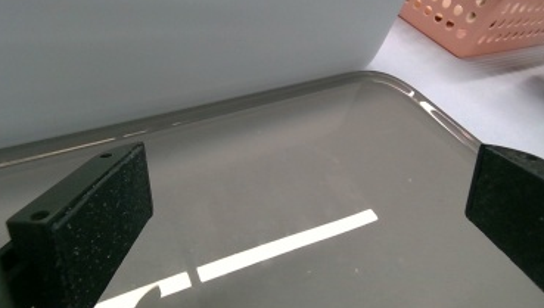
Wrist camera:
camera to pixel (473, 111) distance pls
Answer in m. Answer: about 0.254 metres
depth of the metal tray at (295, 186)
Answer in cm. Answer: about 16.5 centimetres
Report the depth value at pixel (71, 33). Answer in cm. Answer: about 12.3 centimetres
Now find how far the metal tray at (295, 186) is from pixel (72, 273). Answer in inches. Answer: about 4.5 inches
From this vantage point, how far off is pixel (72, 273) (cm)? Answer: about 6.1 centimetres
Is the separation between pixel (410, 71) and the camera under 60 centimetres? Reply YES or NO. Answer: YES
